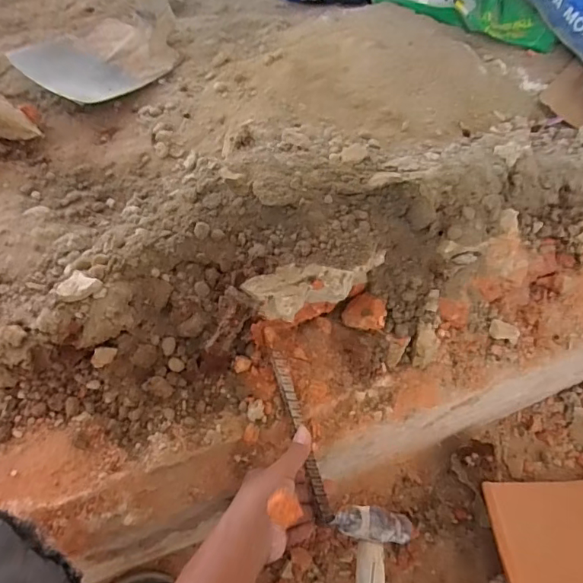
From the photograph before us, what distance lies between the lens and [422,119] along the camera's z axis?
0.663m

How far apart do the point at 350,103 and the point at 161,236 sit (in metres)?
0.332

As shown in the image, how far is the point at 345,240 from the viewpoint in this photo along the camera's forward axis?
53.5 cm

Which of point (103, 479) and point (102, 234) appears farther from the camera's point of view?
point (102, 234)

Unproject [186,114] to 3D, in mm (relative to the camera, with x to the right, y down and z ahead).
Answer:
(-154, -259, 709)

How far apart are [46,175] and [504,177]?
23.12 inches

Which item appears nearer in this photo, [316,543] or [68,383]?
[68,383]

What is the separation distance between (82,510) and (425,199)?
0.489m

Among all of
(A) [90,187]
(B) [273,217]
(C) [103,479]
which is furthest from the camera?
(A) [90,187]

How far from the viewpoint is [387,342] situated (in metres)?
0.572

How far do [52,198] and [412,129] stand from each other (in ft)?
1.563

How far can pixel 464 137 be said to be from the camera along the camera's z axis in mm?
646

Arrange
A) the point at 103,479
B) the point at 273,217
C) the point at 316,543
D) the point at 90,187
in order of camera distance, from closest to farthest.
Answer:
the point at 103,479
the point at 273,217
the point at 90,187
the point at 316,543

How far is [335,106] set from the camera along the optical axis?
66.7 centimetres

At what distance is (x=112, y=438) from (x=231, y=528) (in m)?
0.166

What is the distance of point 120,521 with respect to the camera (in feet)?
1.579

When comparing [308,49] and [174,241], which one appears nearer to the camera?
[174,241]

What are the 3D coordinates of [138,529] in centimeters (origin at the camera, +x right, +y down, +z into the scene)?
(-15.6, 24.4, 49.7)

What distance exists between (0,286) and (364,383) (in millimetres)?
420

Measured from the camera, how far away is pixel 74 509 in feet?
1.548

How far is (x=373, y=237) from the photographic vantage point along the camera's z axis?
0.547 meters

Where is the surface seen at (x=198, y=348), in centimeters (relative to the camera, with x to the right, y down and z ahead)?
(-10.3, 6.3, 53.5)

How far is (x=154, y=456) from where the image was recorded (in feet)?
1.611
